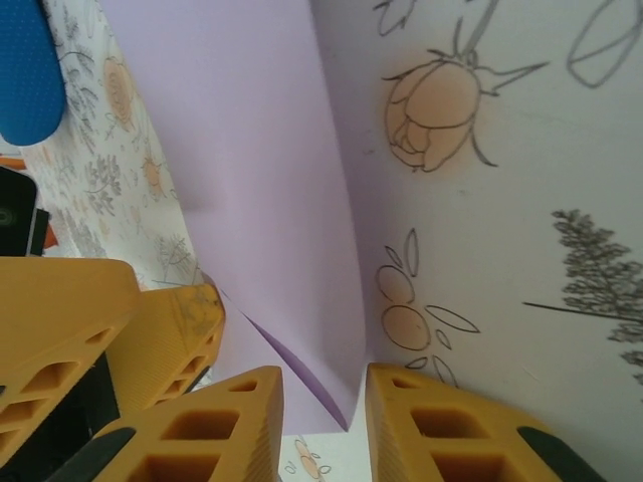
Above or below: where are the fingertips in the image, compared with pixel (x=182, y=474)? Above
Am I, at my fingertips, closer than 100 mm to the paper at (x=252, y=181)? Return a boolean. True
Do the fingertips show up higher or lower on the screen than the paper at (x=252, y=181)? Lower
